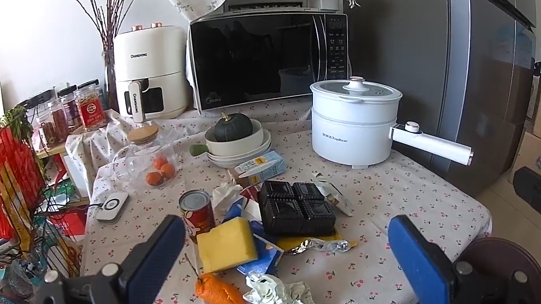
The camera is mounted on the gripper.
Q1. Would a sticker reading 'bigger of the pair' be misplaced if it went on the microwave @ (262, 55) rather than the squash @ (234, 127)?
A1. No.

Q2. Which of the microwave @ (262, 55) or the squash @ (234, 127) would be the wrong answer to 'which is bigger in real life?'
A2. The squash.

